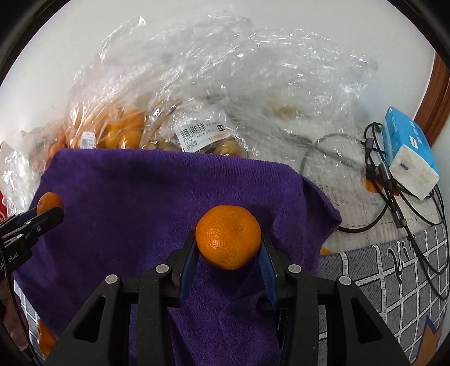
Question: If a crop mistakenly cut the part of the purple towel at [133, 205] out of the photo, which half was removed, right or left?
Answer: left

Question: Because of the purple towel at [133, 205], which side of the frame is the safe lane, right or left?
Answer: right

